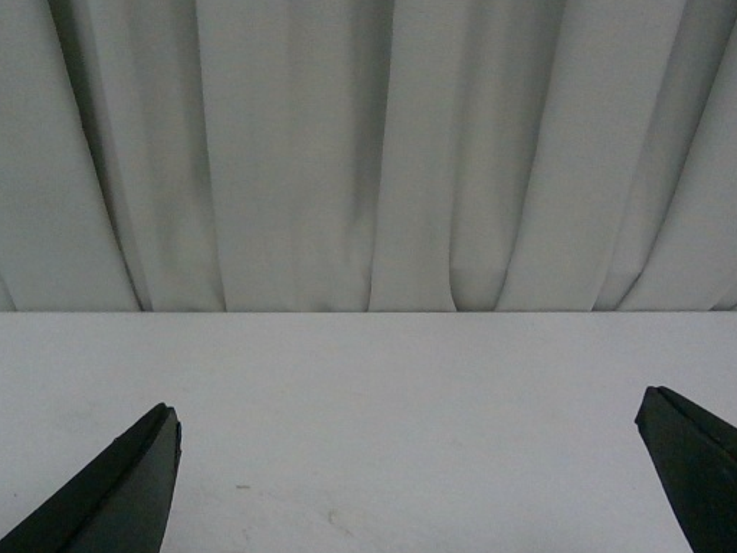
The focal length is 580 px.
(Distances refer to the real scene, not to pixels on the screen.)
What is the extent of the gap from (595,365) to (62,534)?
1.740 feet

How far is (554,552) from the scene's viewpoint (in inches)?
14.41

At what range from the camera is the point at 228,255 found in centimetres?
53.0

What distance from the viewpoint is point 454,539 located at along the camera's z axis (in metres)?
0.37

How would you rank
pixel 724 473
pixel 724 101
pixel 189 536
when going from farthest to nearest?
pixel 724 101 > pixel 189 536 > pixel 724 473

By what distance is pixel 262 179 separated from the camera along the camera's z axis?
48.1 cm

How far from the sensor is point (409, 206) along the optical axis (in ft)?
1.64

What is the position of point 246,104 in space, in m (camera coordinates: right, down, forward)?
(-0.094, -0.133, 0.439)

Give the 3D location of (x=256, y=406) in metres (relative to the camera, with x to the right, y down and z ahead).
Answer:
(-0.093, 0.109, 0.473)

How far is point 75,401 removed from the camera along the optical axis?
47.3cm

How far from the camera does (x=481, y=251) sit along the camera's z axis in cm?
54.2

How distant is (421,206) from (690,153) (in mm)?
226

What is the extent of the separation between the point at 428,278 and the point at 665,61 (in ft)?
0.85

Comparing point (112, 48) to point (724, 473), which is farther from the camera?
point (112, 48)

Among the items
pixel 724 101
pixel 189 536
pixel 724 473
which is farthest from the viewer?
pixel 724 101

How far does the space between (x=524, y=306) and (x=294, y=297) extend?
23.1 centimetres

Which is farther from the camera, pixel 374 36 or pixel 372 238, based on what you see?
pixel 372 238

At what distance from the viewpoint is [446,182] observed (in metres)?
0.49

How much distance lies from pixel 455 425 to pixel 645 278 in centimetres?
25.4

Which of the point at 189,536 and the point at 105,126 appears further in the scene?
the point at 105,126

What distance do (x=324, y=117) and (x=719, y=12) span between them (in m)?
0.30

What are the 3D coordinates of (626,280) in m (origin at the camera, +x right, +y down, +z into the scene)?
(0.253, 0.004, 0.575)

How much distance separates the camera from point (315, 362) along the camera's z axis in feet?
1.72
